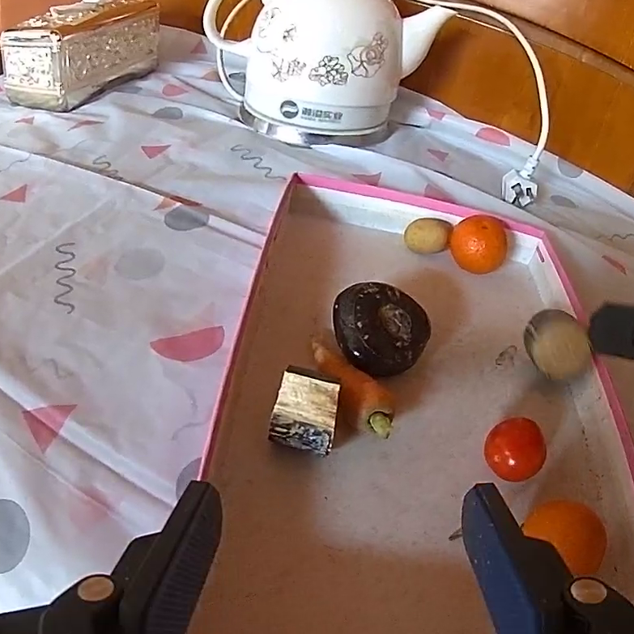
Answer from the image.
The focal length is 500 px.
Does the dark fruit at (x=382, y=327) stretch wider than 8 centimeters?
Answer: Nope
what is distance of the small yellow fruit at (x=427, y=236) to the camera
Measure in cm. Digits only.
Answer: 31.4
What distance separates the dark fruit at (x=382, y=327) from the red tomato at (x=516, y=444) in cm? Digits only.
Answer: 8.1
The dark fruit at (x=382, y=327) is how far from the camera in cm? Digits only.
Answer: 23.1
